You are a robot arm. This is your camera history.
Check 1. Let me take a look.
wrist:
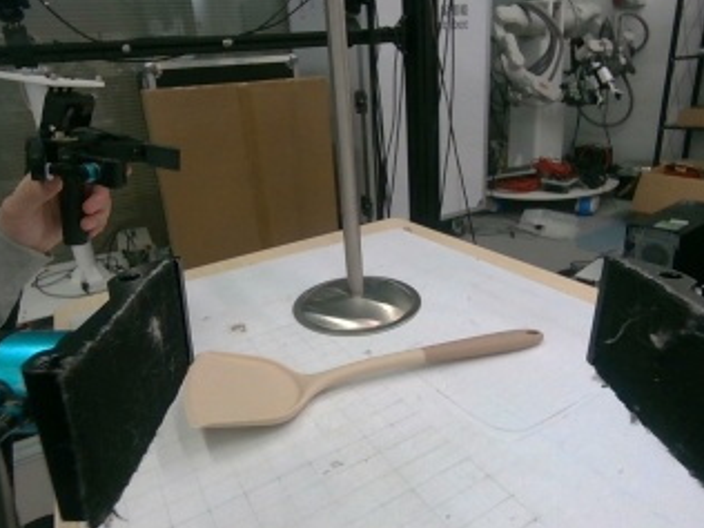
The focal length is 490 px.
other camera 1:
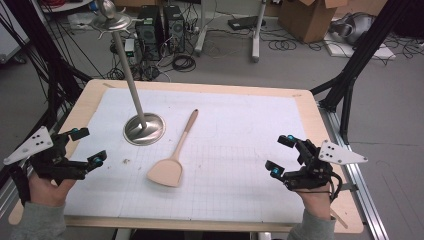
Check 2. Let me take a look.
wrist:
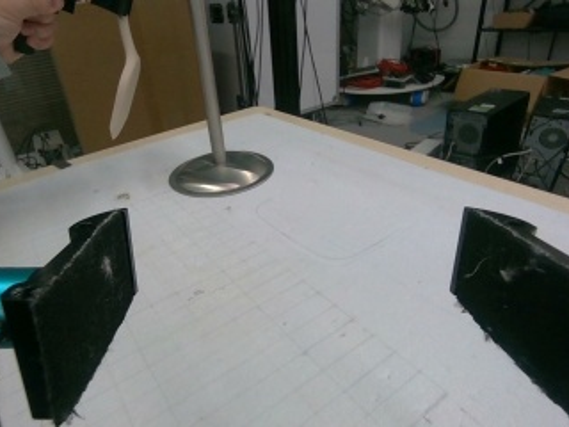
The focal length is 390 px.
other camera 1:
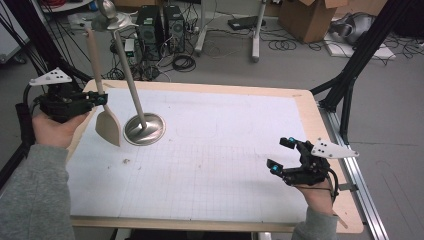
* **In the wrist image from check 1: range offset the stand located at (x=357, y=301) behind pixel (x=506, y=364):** 11.7 cm
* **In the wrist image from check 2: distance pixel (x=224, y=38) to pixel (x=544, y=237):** 223.1 cm
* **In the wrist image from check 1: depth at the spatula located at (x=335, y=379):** 42.0 cm
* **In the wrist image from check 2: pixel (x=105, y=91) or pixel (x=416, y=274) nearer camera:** Pixel (x=416, y=274)
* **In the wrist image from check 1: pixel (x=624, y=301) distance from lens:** 8.5 cm
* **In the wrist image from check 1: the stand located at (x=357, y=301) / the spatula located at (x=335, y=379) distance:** 14.4 cm
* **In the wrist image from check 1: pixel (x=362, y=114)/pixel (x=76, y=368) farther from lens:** Pixel (x=362, y=114)
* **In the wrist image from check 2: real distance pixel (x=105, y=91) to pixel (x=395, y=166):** 166.1 cm
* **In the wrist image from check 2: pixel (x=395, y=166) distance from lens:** 52.7 cm
